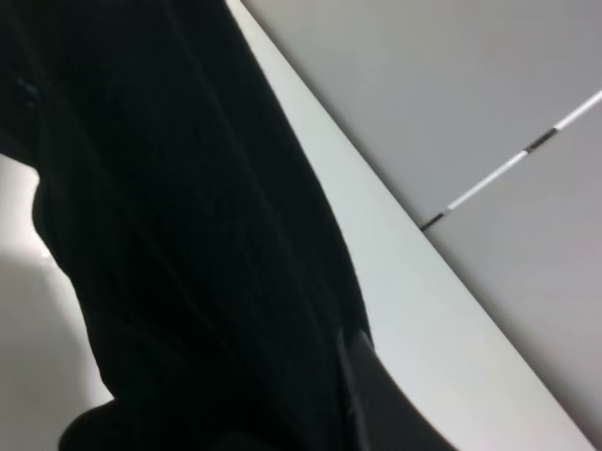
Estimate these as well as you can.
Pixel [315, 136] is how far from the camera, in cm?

77.1 cm

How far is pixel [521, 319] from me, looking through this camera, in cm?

78.0 cm

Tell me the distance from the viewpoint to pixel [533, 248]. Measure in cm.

73.0 cm

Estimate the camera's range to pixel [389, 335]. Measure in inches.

26.5 in

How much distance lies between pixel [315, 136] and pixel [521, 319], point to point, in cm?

37.3 cm

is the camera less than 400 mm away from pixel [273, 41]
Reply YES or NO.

NO

